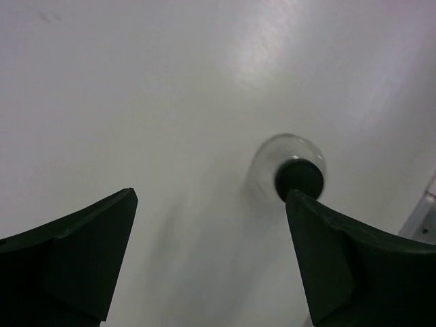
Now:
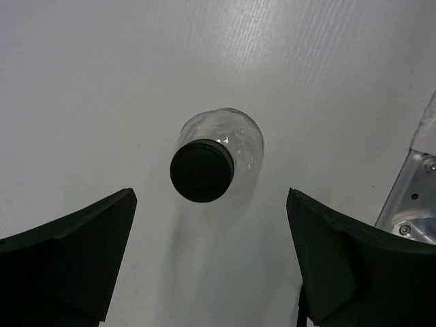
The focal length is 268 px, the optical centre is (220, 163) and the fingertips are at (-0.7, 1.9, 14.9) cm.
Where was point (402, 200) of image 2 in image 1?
[415, 233]
